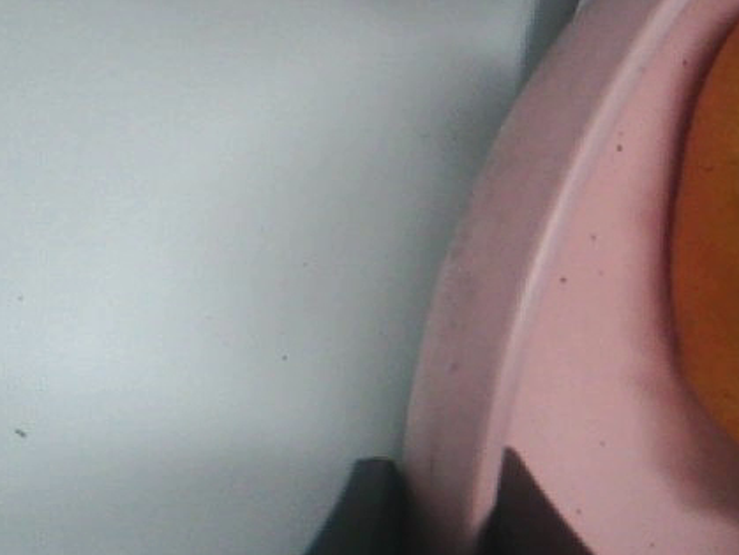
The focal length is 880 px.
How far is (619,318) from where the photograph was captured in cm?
13.9

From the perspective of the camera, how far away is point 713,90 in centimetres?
13.9

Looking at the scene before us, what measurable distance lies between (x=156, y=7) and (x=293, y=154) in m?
0.045

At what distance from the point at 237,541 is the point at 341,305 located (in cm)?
6.4

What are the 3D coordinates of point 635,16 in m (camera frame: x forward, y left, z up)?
(0.096, -0.029, 0.029)

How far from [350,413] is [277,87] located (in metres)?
0.086

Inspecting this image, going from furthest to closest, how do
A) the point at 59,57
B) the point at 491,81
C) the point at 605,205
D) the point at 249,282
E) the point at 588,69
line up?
the point at 491,81, the point at 249,282, the point at 59,57, the point at 605,205, the point at 588,69

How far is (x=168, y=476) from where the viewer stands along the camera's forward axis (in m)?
0.208

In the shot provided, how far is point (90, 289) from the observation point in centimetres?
19.2

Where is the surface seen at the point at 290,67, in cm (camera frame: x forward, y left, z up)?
(21.2, 1.9, 5.0)

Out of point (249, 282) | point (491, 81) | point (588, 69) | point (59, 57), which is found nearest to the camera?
point (588, 69)

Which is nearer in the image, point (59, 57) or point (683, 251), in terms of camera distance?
point (683, 251)

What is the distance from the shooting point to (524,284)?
88 millimetres

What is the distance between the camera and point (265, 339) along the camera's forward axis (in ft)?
0.713

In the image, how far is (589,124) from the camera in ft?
0.294

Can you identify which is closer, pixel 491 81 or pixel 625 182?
pixel 625 182

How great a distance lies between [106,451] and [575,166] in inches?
5.68

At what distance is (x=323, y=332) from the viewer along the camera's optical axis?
0.744 ft

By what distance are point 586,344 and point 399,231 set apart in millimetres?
107

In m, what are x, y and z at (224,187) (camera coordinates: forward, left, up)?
(0.206, 0.033, 0.021)

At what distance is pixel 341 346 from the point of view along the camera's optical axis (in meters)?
0.230

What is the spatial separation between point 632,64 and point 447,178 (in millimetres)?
153
